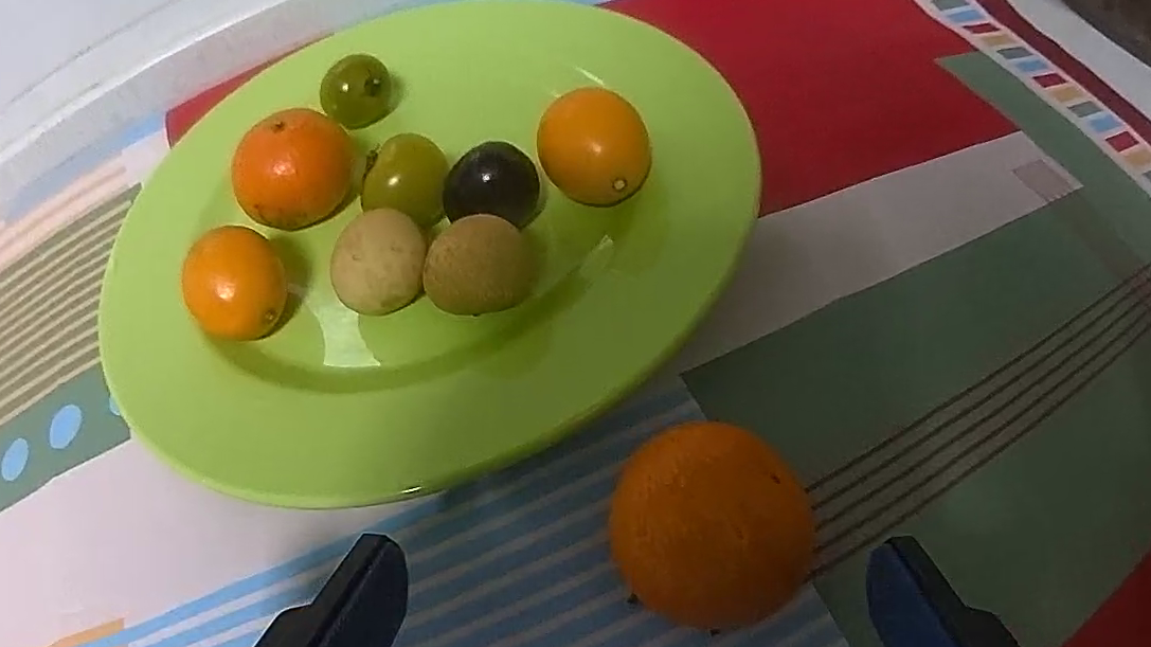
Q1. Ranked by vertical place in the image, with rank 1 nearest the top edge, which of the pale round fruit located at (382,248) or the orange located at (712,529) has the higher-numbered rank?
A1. The orange.

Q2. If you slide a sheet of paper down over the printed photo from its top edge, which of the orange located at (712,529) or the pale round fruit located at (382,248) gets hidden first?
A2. The pale round fruit.

